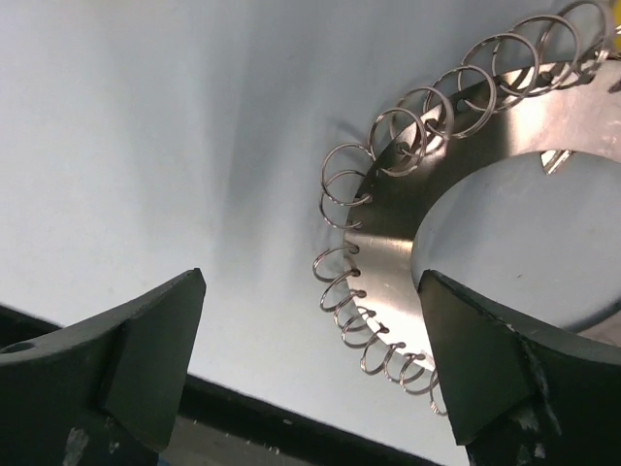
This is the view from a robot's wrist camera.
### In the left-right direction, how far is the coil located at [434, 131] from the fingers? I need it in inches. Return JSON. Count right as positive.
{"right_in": 1.6}

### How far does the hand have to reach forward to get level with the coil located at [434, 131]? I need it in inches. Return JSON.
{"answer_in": 1.0}

